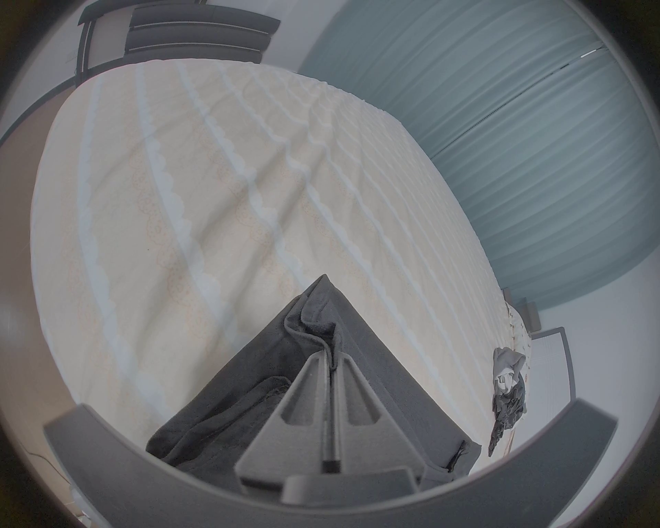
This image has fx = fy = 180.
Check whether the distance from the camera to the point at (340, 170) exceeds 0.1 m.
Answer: yep
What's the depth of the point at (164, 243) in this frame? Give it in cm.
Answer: I'd say 10.2 cm.
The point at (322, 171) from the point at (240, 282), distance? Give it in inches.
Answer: My estimate is 7.6 in.
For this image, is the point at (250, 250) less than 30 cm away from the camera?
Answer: yep
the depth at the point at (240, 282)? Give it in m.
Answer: Somewhere near 0.130 m.
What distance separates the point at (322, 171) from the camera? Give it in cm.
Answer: It's roughly 23.7 cm from the lens.
